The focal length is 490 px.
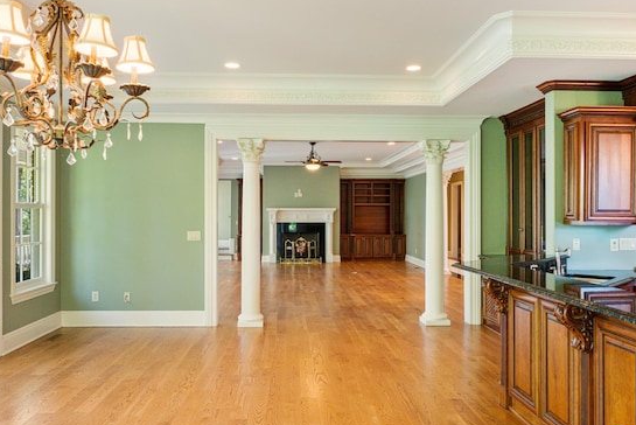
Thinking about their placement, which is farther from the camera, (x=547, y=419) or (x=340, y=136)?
(x=340, y=136)

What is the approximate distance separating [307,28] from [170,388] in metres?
3.05

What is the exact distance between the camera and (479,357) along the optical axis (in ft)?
15.6

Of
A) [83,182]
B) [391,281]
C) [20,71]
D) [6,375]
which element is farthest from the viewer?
[391,281]

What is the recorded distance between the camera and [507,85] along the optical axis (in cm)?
443

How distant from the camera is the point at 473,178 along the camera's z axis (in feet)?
20.0

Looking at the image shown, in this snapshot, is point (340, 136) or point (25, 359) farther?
point (340, 136)

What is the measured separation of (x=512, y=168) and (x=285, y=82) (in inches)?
117

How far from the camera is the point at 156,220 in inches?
233

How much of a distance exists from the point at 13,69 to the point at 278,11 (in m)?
1.88

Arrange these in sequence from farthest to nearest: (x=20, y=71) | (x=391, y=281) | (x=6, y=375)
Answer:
1. (x=391, y=281)
2. (x=6, y=375)
3. (x=20, y=71)

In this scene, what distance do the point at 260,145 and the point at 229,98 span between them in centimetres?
88

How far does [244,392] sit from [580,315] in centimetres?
248

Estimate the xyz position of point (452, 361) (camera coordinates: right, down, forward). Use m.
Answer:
(1.26, 1.40, 4.64)

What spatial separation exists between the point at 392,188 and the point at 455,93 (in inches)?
371

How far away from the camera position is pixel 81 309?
5888mm

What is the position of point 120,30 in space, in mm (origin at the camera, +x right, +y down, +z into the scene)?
(-1559, -1434, 3794)

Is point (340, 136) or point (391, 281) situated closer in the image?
point (340, 136)

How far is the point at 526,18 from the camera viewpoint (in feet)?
11.5

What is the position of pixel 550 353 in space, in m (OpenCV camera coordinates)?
(1.36, 0.83, 2.89)

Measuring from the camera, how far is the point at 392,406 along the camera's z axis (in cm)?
356

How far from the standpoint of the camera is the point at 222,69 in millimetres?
4870

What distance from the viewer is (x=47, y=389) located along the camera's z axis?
3860 mm
